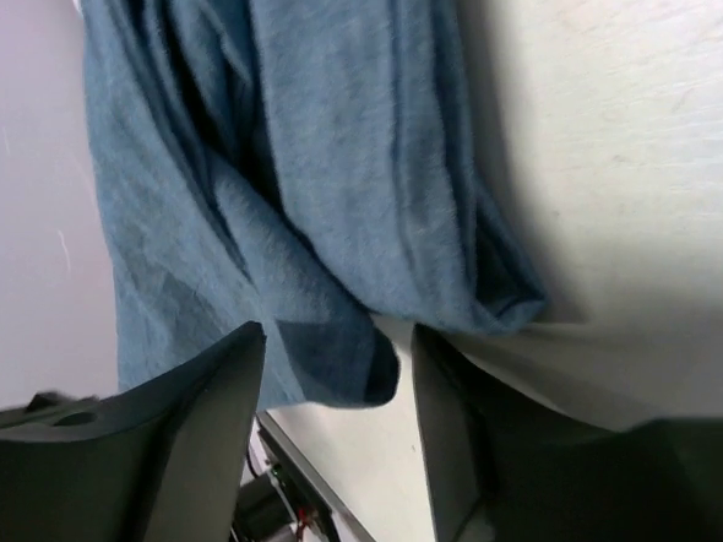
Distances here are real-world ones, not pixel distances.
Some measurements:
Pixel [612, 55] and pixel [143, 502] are 95 mm apart.
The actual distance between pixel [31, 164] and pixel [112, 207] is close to 595 mm.
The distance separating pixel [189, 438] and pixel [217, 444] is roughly 19 mm.
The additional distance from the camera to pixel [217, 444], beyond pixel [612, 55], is 34 mm.
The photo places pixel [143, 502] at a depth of 69 mm.
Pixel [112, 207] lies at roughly 178 mm from the camera.
